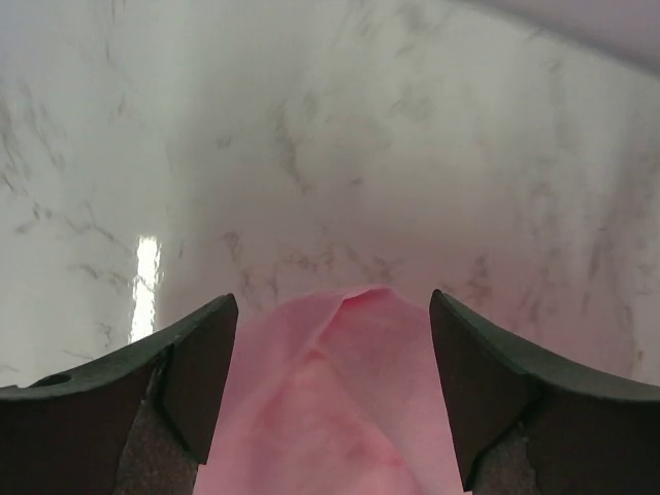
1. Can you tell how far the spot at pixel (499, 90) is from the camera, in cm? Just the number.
41.1
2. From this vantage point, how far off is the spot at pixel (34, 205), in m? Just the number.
0.293
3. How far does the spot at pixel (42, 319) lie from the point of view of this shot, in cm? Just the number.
30.1
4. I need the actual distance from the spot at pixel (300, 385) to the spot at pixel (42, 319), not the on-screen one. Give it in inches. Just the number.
7.9
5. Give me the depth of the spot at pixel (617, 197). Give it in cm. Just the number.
47.6
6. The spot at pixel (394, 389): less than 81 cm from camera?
yes
